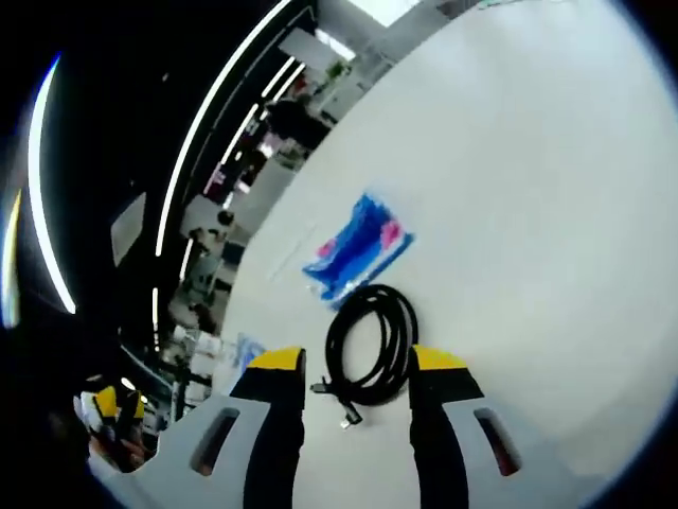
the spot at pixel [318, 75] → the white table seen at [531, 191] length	589.3 cm
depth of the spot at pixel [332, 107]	255.8 cm
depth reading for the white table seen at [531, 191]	12.5 cm
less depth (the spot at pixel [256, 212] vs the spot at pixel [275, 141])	the spot at pixel [256, 212]
